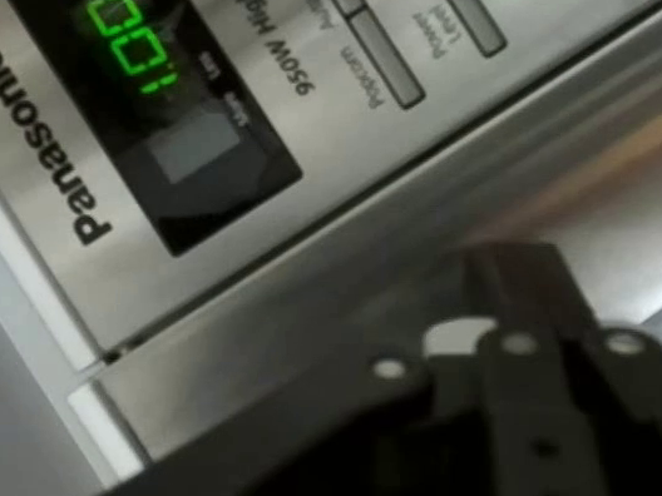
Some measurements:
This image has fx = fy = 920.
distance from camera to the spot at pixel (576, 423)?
10.1 cm

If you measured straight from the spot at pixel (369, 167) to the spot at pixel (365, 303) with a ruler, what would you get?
2.8 cm

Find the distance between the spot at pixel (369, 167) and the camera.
18.8 cm

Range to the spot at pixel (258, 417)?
11.0 cm

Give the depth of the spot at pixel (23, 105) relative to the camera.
18.4 cm

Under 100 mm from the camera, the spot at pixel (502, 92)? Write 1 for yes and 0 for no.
0

